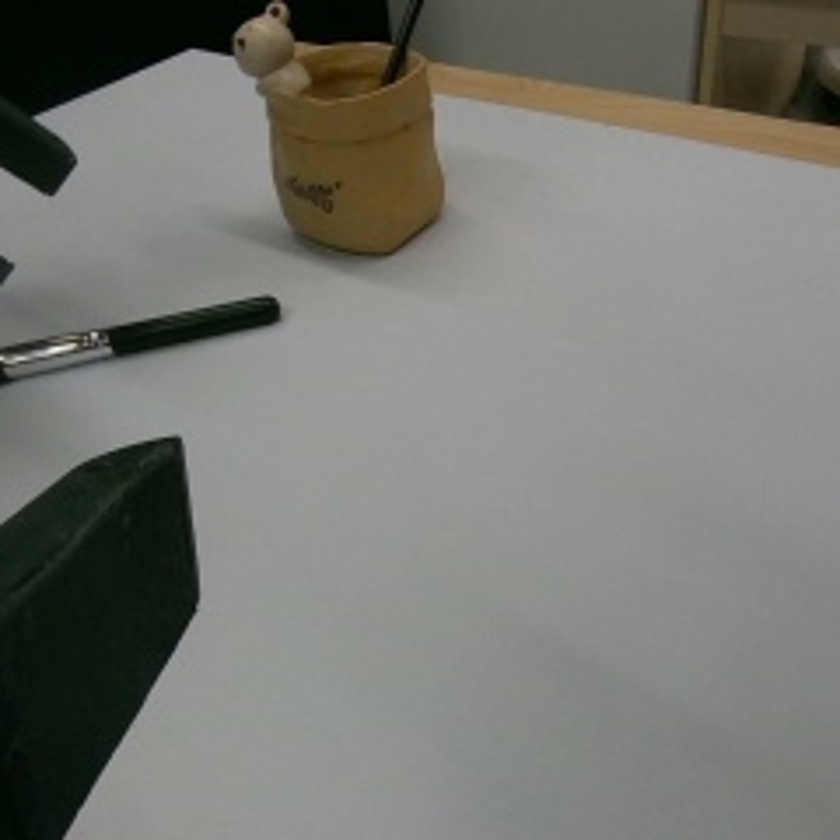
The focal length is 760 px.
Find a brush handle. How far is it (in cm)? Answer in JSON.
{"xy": [194, 323], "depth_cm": 33.0}
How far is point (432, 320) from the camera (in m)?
0.327
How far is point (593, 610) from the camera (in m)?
0.216
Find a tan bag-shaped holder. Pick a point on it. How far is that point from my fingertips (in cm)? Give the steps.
Where the fingertips would meet: at (524, 463), depth ≈ 11.2 cm
Tan bag-shaped holder: at (355, 162), depth ≈ 33.7 cm
Ahead = object depth - fingertip depth = 33.7 - 11.2 = 22.5 cm
Right of the fingertips ≈ -5.7 cm
Down from the fingertips ≈ -12.0 cm
Straight-line distance = sqrt(ahead^2 + right^2 + down^2) = sqrt(22.5^2 + (-5.7)^2 + (-12.0)^2) = 26.1 cm
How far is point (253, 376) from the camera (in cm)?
31.1
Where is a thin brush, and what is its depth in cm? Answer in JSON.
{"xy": [397, 61], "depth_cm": 35.0}
